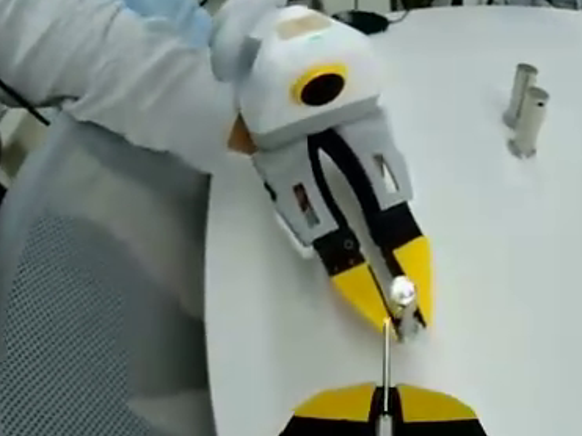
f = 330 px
What's the camera depth reading for the surface at <529, 278> in cm?
17.8
i need the depth for the surface at <394, 195>
(in cm)
17.8
What's the depth to the surface at <537, 300> in cm?
16.7
Camera-to-surface at <179, 109> range in cm?
22.7
camera-to-surface at <504, 13> minus camera-to-surface at <226, 428> in cm?
23.0
